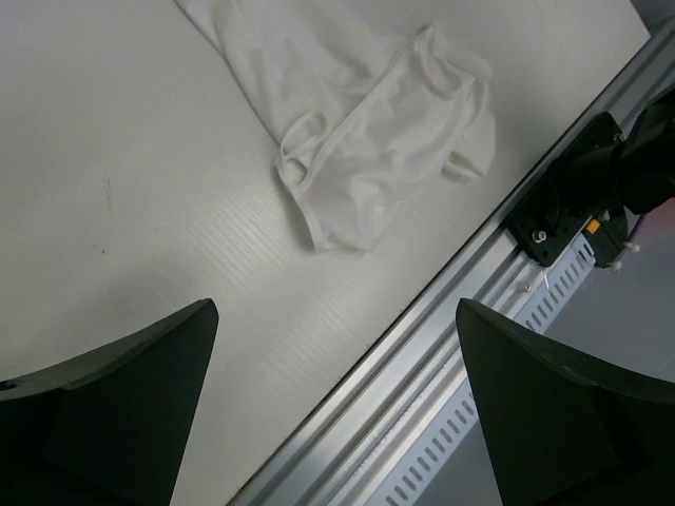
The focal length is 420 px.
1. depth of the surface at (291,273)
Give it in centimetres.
roughly 34.2 centimetres
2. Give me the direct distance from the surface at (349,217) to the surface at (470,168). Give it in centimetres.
roughly 13.2 centimetres
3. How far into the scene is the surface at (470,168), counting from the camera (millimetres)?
roughly 376 millimetres
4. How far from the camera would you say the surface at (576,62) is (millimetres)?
roughly 470 millimetres
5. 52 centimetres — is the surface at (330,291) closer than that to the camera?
yes
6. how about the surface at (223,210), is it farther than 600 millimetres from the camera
no
